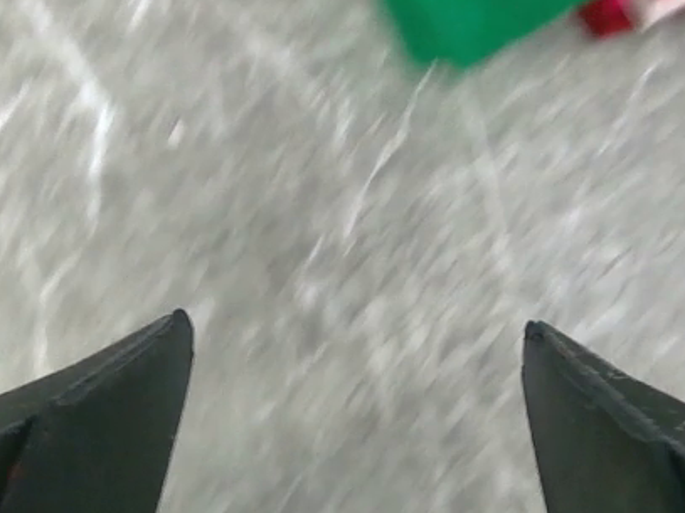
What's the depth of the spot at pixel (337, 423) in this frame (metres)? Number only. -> 0.386
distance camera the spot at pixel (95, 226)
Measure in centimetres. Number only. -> 38.0
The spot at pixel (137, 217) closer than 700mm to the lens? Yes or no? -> yes
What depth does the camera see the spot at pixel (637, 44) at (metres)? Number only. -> 0.551
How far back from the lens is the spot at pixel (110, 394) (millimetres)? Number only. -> 108
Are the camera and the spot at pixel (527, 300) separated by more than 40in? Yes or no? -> no
